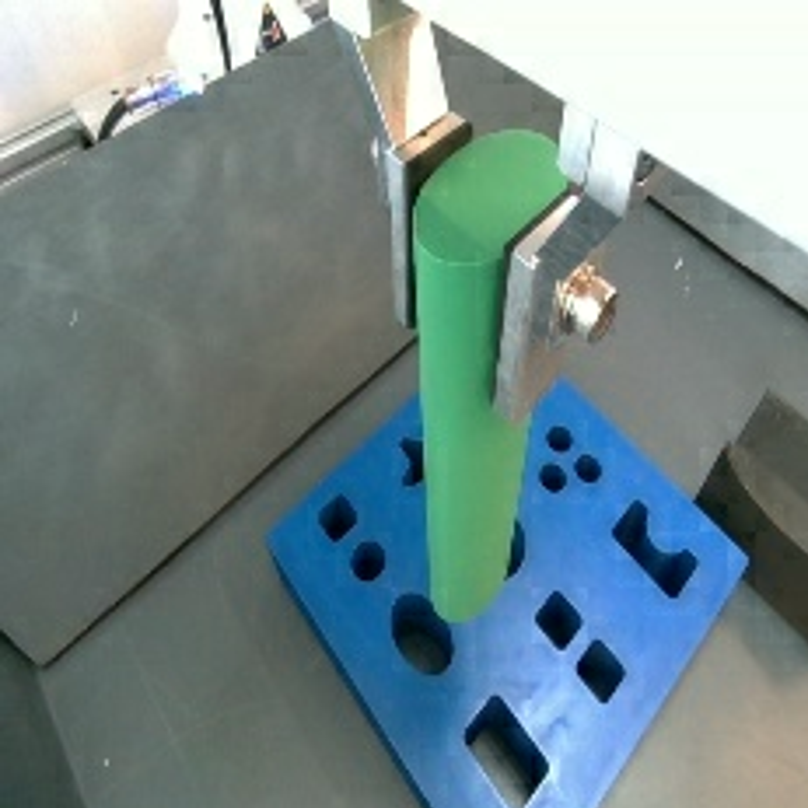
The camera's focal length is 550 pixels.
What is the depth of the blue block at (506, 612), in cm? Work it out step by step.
True span ≈ 23.0 cm
Edge pixels: (382, 737), (651, 467)
Span in pixels = √((651 - 382)² + (737 - 467)²) = 381 px
Distance from the camera = focal length × true span / span in pixels = 550 × 23.0 / 381 = 33.2 cm
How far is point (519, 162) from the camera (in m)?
0.138
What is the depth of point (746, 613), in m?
0.396
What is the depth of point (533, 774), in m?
0.336
